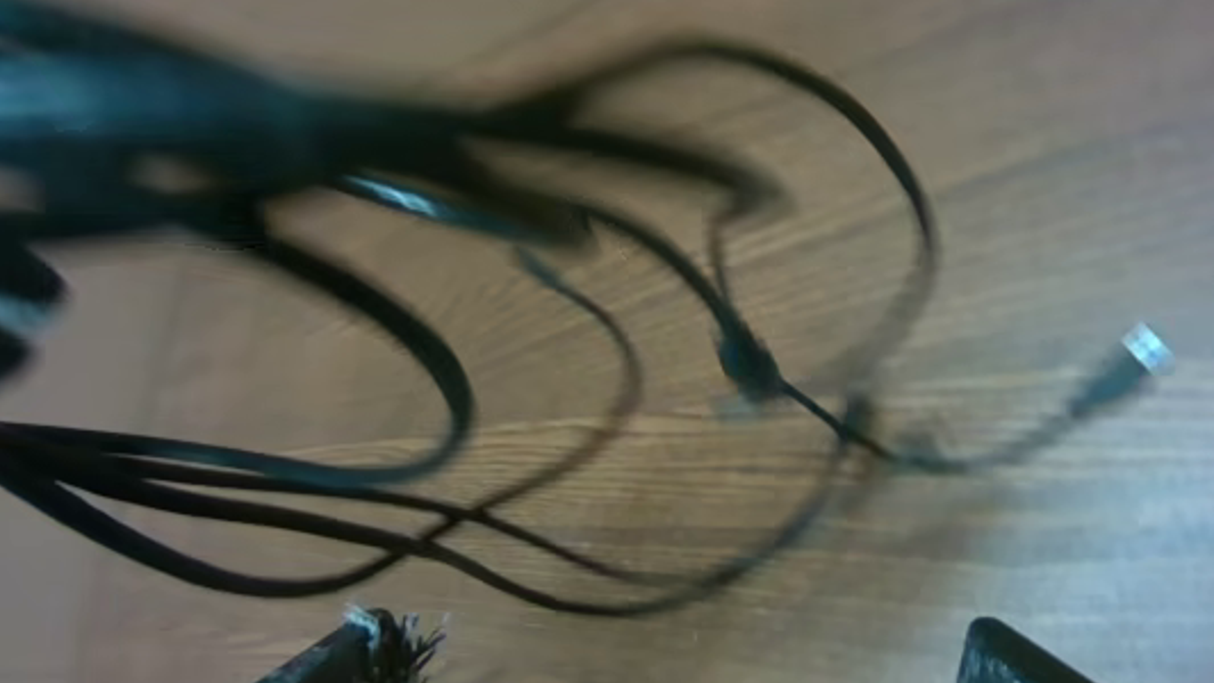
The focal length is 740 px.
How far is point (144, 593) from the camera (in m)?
0.758
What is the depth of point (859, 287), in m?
0.412
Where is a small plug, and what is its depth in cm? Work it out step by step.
Pixel: (1139, 360)
Opposite edges: (1083, 417), (1160, 340)
Span in pixels = sqrt((1160 - 1083)^2 + (417 - 340)^2) = 109 px
Physical span ≈ 4.7 cm
Depth = focal length * physical span / span in pixels = 740 * 4.7 / 109 = 31.9 cm
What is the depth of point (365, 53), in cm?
71.5
